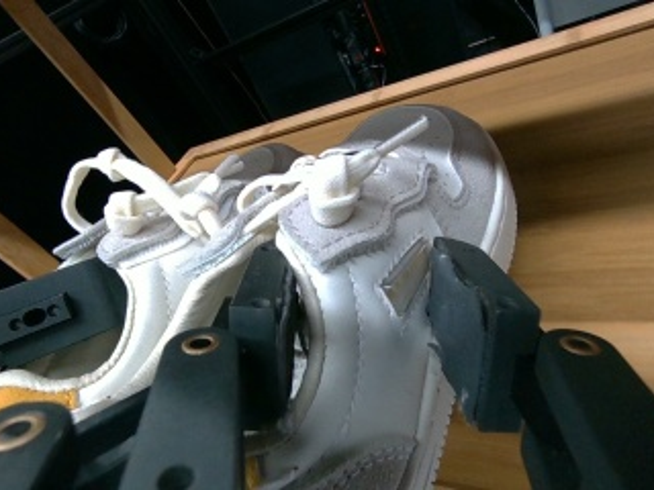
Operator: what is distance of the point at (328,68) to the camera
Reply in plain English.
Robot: The distance from the camera to the point at (328,68) is 1.603 meters.
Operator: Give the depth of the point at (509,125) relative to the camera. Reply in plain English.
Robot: The camera is separated from the point at (509,125) by 0.222 meters.
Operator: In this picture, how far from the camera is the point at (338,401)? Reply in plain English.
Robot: The point at (338,401) appears at a camera distance of 0.083 meters.
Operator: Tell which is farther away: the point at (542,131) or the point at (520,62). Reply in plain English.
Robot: Between the point at (542,131) and the point at (520,62), the object deeper in the scene is the point at (520,62).
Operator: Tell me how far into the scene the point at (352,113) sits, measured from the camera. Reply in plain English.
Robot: From the viewpoint of this photo, the point at (352,113) is 0.321 meters away.
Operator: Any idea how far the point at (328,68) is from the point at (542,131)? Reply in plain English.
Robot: The actual distance between the point at (328,68) and the point at (542,131) is close to 1.518 meters.
